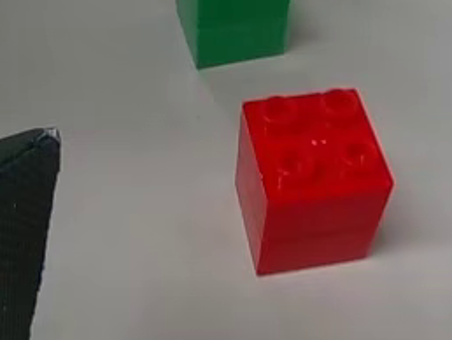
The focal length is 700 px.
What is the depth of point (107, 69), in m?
0.22
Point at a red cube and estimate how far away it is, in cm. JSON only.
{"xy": [312, 179], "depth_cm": 15.0}
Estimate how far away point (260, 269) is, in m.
0.17
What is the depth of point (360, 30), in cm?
23.5
